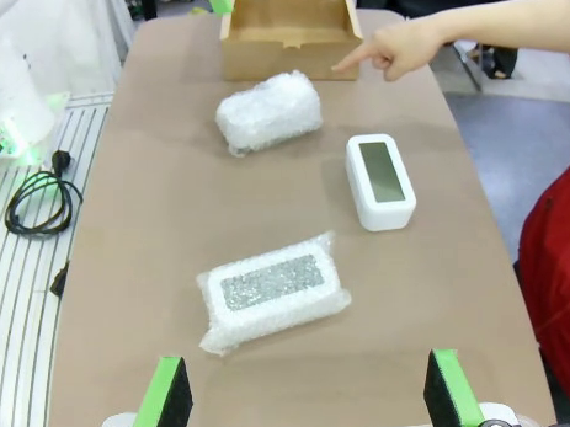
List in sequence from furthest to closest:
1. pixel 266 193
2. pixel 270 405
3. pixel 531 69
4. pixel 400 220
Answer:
pixel 531 69
pixel 266 193
pixel 400 220
pixel 270 405

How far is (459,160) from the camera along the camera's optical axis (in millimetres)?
672

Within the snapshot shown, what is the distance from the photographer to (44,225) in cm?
74.4

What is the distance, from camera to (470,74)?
2.354 meters

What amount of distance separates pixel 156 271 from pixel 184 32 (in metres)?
0.574

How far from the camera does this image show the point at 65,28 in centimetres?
170.8

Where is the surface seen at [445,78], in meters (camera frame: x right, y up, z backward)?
(0.876, 0.758, -2.304)

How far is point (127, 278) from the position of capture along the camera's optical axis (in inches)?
21.42

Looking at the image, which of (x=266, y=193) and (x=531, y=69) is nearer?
(x=266, y=193)

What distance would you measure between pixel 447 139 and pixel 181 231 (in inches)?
17.51

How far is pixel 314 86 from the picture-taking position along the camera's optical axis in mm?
777

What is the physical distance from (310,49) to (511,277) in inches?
19.06

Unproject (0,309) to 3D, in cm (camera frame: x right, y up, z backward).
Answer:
(-49.2, -15.7, -65.4)

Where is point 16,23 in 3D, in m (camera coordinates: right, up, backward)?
(-1.179, 0.846, -1.605)

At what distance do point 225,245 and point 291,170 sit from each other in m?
0.156

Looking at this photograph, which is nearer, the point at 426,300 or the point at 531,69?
the point at 426,300

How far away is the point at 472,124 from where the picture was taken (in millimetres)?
2084

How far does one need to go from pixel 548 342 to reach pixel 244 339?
480 millimetres

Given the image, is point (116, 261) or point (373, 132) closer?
point (116, 261)

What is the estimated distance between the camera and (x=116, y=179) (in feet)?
2.113

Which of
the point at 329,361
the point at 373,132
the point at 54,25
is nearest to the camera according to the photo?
the point at 329,361

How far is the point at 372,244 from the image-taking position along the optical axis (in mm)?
577

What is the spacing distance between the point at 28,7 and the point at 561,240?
2029 millimetres
